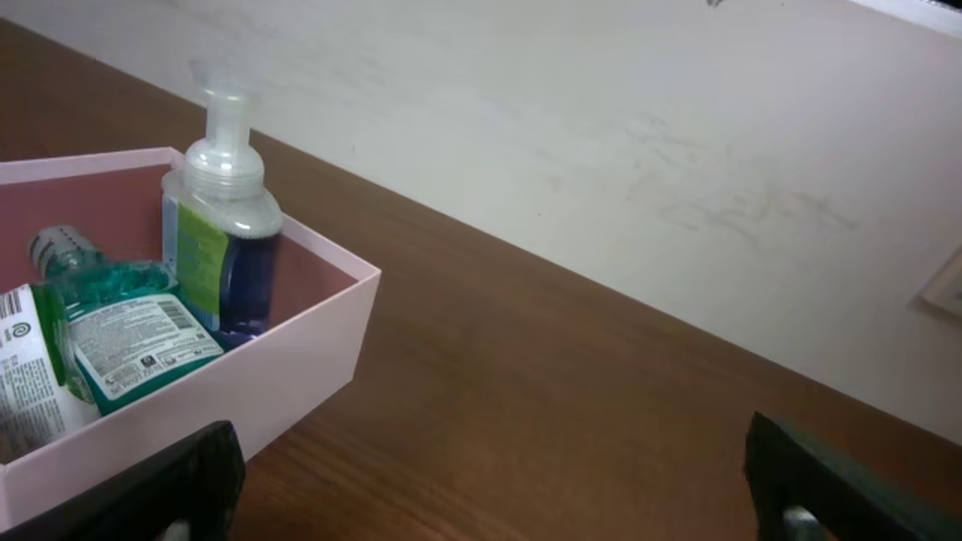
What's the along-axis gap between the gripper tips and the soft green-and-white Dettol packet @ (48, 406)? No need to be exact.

3 in

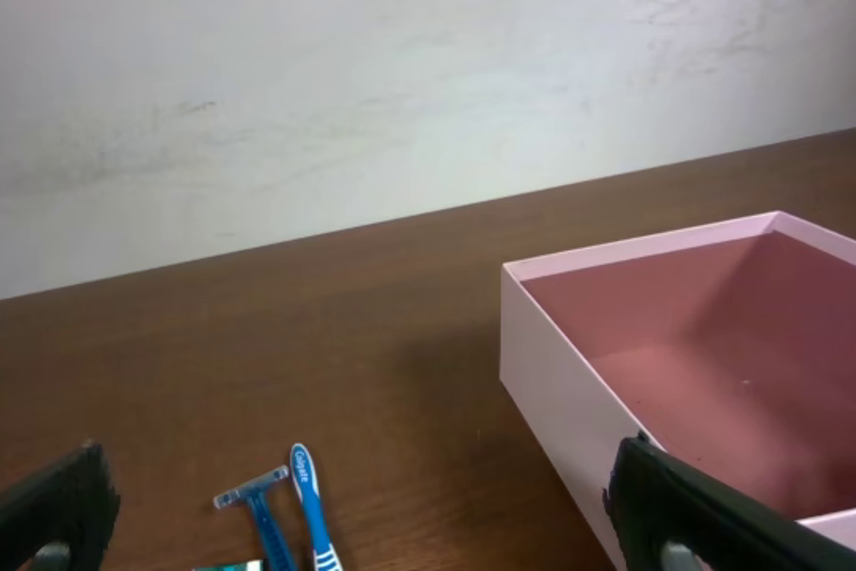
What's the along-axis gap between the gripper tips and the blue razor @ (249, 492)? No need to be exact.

6 in

